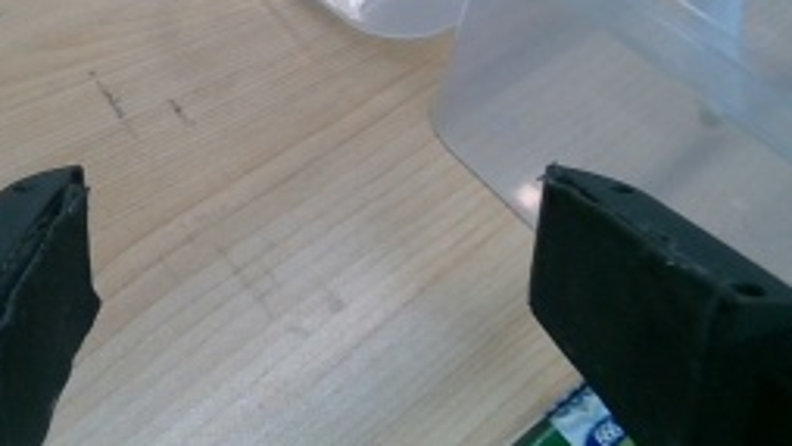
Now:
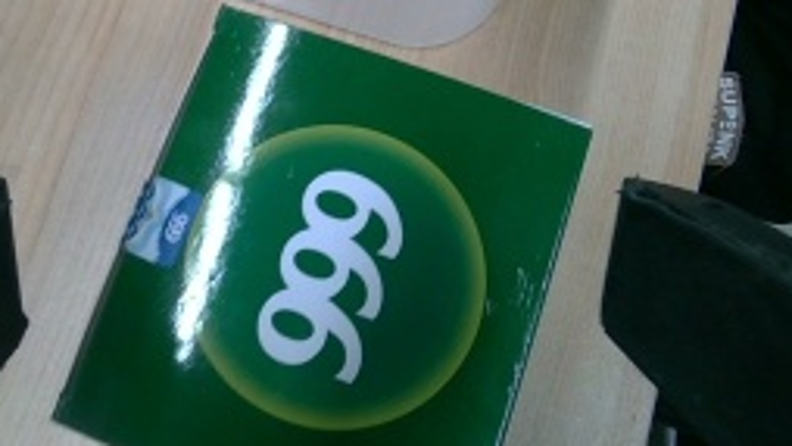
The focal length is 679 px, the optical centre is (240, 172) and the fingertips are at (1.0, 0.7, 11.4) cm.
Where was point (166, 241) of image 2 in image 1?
[595, 440]
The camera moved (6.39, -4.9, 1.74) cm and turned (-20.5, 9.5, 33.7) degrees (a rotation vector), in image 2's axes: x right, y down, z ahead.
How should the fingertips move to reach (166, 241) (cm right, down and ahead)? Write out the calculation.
Match in image 1: (595, 440)
Lens distortion: small
Without the rotation = (595, 440) rotated by (20.5, -9.5, -33.7) degrees = (473, 3)
Shift in x = 473 - 166 = 307 px
Pixels from centre = 473 - 240 = 233 px
Depth = (focal length * move right - pixels from centre * move ahead) / shift = (679 * 6.39 - 233 * 1.74) / 307 = (4338.81 - 405.42) / 307 = 3933.39 / 307 = 12.8 cm
Right of the camera = (x - centre x) * depth / focal length = (166 - 240) * 12.8 / 679 = -1.4 cm
Down from the camera = (y - centre y) * depth / focal length = (241 - 172) * 12.8 / 679 = 1.3 cm
From the fingertips = (right, down, depth) - fingertips = (-1.4, 1.3, 12.8) - (1.0, 0.7, 11.4) = (-2.4, 0.6, 1.4) cm
Would the fingertips close on that exact spot? maybe
